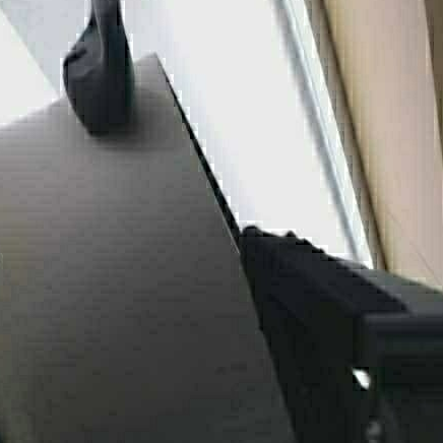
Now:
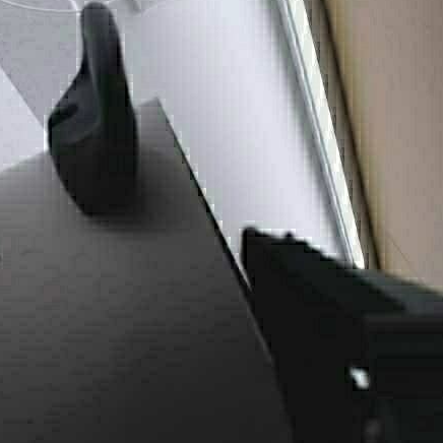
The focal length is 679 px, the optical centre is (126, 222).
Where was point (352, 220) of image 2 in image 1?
[352, 194]
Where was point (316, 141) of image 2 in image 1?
[316, 115]
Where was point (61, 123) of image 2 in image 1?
[74, 62]
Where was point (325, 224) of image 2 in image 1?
[326, 191]
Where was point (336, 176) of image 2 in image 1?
[336, 151]
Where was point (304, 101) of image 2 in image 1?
[303, 76]
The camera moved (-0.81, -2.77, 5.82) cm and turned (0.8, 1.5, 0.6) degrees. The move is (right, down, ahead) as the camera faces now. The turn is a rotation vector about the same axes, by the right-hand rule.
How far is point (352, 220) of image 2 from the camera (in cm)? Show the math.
Same point in image 1: (352, 194)
Lens distortion: small
With the camera's turn undone = (352, 194) rotated by (-0.8, -1.5, -0.6) degrees = (332, 201)
Shift in x = 332 − 352 = -20 px
Pixels from centre = 332 − 126 = 206 px
Depth = (focal length × move right − pixels from centre × move ahead) / shift = (679 × (-0.81) − 206 × 5.82) / (-20) = (-549.99 − 1198.92) / (-20) = -1748.91 / (-20) = 87.4 cm
